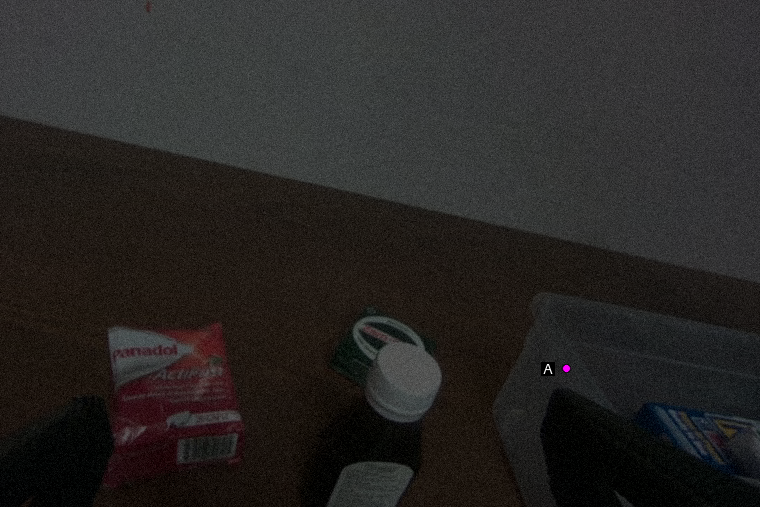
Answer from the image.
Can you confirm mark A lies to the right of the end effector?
Yes.
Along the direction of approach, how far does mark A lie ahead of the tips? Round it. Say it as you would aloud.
Thirteen centimetres.
